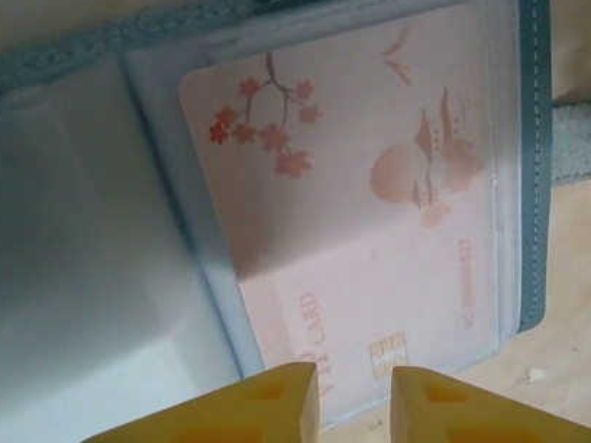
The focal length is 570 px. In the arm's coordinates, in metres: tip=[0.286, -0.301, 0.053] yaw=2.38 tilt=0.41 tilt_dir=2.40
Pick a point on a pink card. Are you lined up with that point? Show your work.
Pink card: at (361, 209)
Going straight down, the gripper lands at: (303, 300)
Offset right in the image ≈ 0.012 m
Offset up in the image ≈ 0.019 m
Image right, in the arm's axes = (cos(yaw), sin(yaw)) = (cos(2.38), sin(2.38)) = (-0.724, 0.690)
Image up, in the arm's axes = (-sin(yaw), cos(yaw)) = (-0.690, -0.724)
Move = offset right · image right + offset up · image up = 0.012 · (-0.724, 0.690) + 0.019 · (-0.690, -0.724) = (-0.022, -0.005) m
New position = tip + move = (0.286, -0.301) + (-0.022, -0.005) = (0.264, -0.306) m
Distance to move = √((-0.022)² + (-0.005)²) = 0.023 m
Lined up (within 0.02 m)? 0.023 ≥ 0.02, so no
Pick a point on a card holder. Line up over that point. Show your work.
Card holder: at (535, 122)
Going straight down, the gripper lands at: (303, 300)
Offset right in the image ≈ 0.056 m
Offset up in the image ≈ 0.030 m
Image right, in the arm's axes = (cos(yaw), sin(yaw)) = (cos(2.38), sin(2.38)) = (-0.724, 0.690)
Image up, in the arm's axes = (-sin(yaw), cos(yaw)) = (-0.690, -0.724)
Move = offset right · image right + offset up · image up = 0.056 · (-0.724, 0.690) + 0.030 · (-0.690, -0.724) = (-0.061, 0.017) m
New position = tip + move = (0.286, -0.301) + (-0.061, 0.017) = (0.225, -0.284) m
Distance to move = √((-0.061)² + 0.017²) = 0.063 m
Lined up before the move (within 0.02 m)? 0.063 ≥ 0.02, so no
